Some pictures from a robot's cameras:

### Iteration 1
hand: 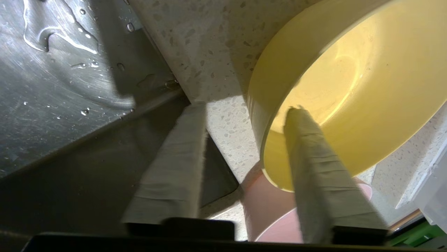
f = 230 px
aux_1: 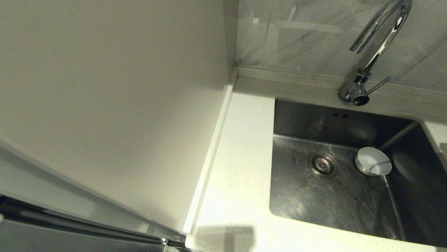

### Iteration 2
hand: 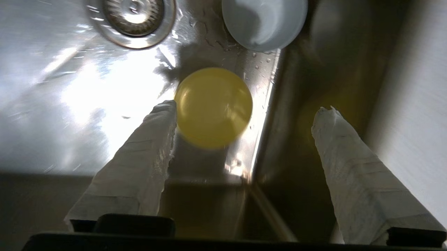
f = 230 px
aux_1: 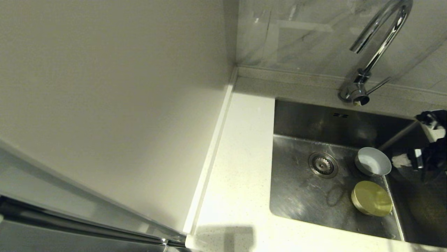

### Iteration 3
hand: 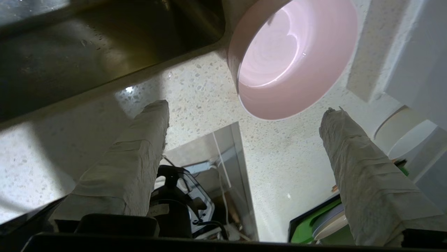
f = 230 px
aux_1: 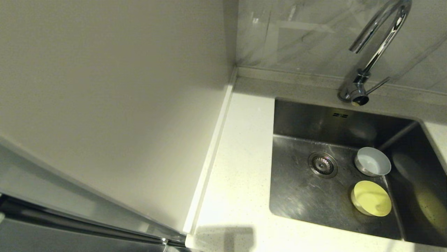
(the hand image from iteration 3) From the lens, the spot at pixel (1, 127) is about 0.182 m away.
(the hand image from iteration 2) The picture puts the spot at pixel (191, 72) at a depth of 0.356 m.
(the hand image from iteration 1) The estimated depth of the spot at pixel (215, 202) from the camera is 0.237 m.
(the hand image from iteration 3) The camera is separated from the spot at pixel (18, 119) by 0.185 m.
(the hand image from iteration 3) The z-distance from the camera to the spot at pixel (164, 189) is 0.365 m.
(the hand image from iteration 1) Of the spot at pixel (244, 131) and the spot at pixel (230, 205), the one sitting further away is the spot at pixel (230, 205).
